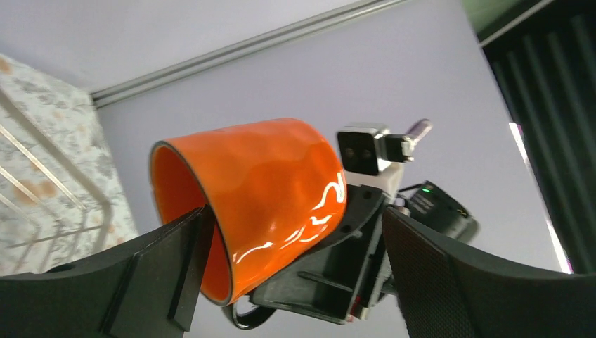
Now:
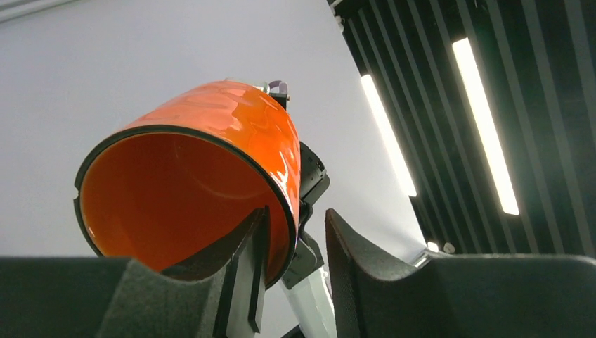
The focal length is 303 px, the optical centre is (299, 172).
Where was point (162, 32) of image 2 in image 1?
[314, 75]
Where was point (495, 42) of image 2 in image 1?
out of view
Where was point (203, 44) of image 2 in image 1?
[348, 86]
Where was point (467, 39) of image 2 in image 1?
out of view
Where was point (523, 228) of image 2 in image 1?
out of view
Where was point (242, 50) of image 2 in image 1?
[384, 93]
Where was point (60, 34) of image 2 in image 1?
[237, 76]
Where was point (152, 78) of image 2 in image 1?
[299, 115]
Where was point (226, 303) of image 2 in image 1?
on the gripper
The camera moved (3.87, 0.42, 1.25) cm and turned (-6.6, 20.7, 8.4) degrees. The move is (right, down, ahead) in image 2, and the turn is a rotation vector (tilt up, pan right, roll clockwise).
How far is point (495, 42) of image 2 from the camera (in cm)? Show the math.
In image 1: out of view, so can't triangulate
Depth ≈ 173.6 cm
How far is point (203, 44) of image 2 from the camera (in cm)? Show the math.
In image 1: (348, 86)
Lens distortion: small
With the camera's turn undone = (348, 86) rotated by (6.6, -20.7, -8.4) degrees = (221, 47)
Disparity in x = 221 - 203 = 18 px
Pixels from centre = 221 - 299 = -78 px
Depth = (focal length · move right - pixels from centre · move ahead) / disparity = (303 · 3.87 - (-78) · 1.25) / 18 = (1172.61 - (-97.5)) / 18 = 1270.11 / 18 = 70.6 cm
